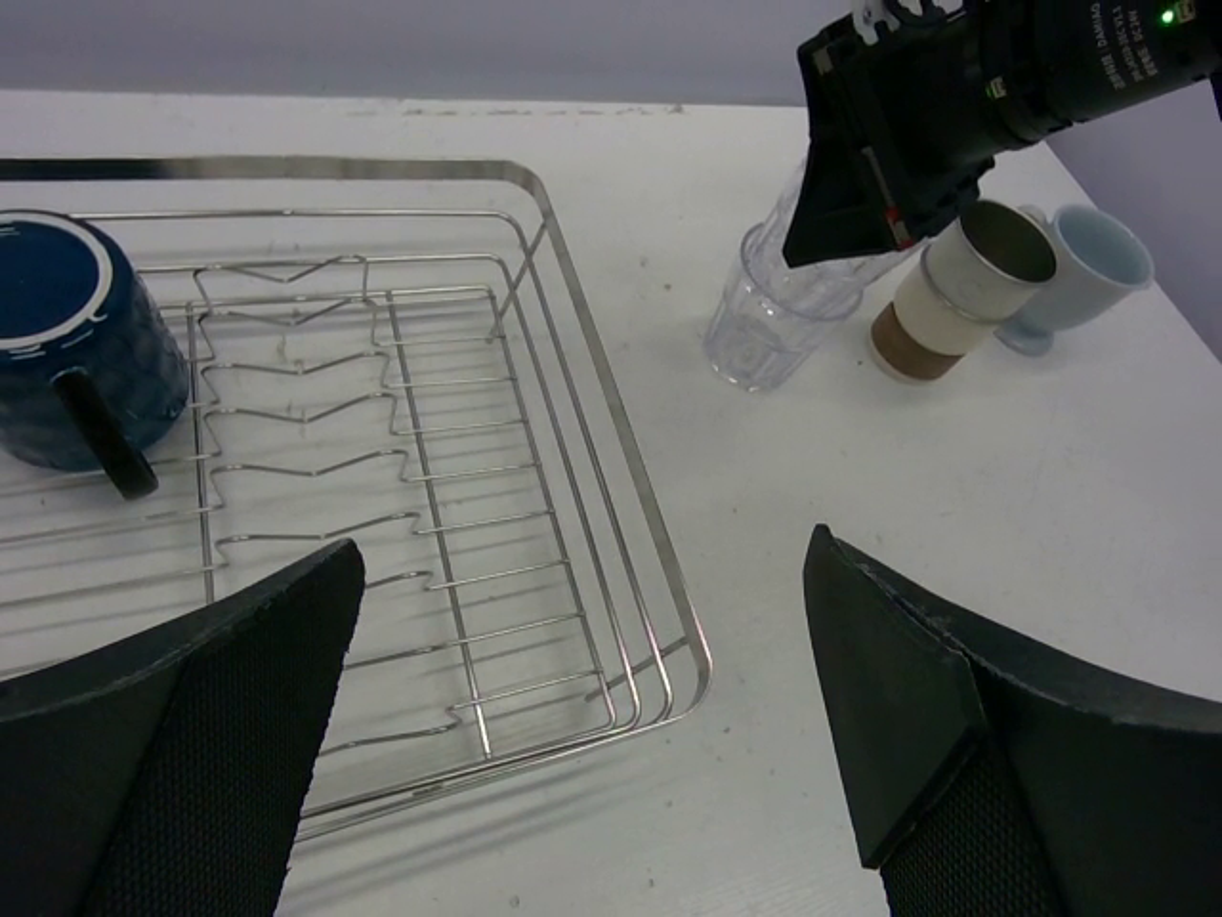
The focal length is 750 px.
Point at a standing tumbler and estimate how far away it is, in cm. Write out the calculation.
Position in the image: (747, 339)
Opposite edges: (739, 251), (829, 331)
Apparent size = sqrt((829 - 739)**2 + (331 - 251)**2) = 120 px
Real size ~ 7.3 cm
Distance = focal length * real size / apparent size = 750 * 7.3 / 120 = 45.6 cm
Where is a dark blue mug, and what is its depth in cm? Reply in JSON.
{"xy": [75, 354], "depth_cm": 29.2}
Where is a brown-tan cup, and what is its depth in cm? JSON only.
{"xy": [946, 287], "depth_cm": 49.3}
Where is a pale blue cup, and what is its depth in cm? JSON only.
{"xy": [1104, 258], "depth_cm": 58.2}
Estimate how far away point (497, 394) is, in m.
0.464
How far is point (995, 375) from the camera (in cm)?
59.6
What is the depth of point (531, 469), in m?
0.444
